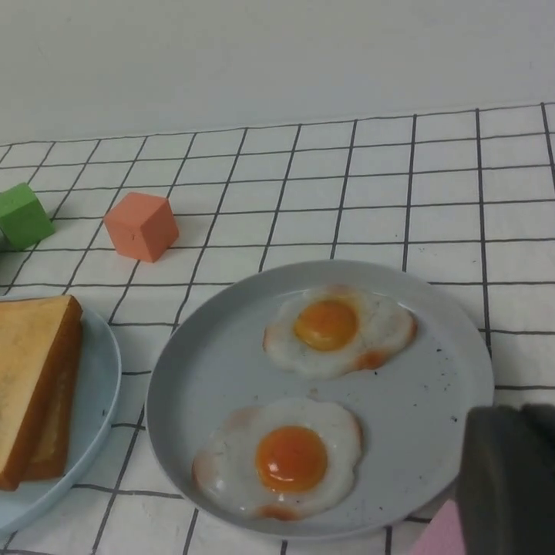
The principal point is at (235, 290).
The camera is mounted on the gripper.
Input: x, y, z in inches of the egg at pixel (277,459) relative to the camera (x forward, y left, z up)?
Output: (13.9, -0.8, -3.4)
